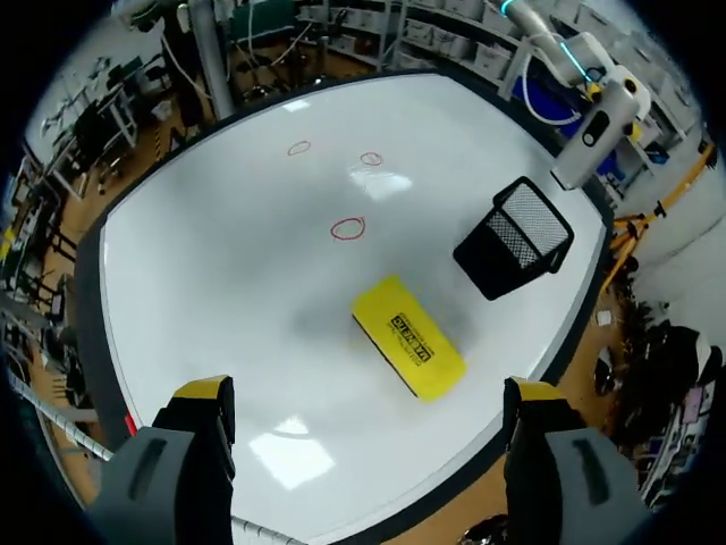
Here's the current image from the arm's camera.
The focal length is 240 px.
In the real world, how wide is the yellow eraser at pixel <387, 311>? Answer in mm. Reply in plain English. The width across the yellow eraser at pixel <387, 311> works out to 50 mm.
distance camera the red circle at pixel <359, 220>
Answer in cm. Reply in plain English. From the viewpoint of this photo, the red circle at pixel <359, 220> is 25.6 cm away.
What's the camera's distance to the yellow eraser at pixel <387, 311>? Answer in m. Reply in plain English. The distance from the camera to the yellow eraser at pixel <387, 311> is 0.198 m.
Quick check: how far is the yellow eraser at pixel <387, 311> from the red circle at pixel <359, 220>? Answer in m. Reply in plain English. In the real scene, the yellow eraser at pixel <387, 311> and the red circle at pixel <359, 220> are separated by 0.111 m, point to point.
